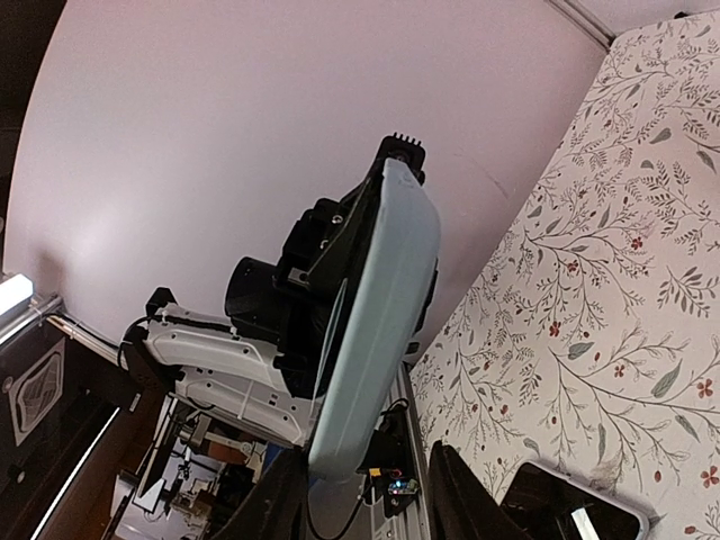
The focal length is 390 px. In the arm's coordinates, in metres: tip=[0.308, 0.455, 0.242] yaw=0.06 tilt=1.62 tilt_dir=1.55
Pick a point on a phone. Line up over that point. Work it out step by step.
Phone: pixel (546, 503)
Going straight down, the gripper lands at: (698, 530)
Gap right in the image ≈ -0.088 m
Gap up in the image ≈ 0.099 m
Image right, in the arm's axes = (cos(yaw), sin(yaw)) = (cos(0.06), sin(0.06)) = (0.998, 0.060)
Image up, in the arm's axes = (-sin(yaw), cos(yaw)) = (-0.060, 0.998)
Move = gap right · image right + gap up · image up = -0.088 · (0.998, 0.060) + 0.099 · (-0.060, 0.998) = (-0.094, 0.094) m
Goal = tip + move = (0.308, 0.455) + (-0.094, 0.094) = (0.214, 0.549) m
Distance to move = √((-0.094)² + 0.094²) = 0.133 m
Lined up already (within 0.02 m)? 0.133 ≥ 0.02, so no
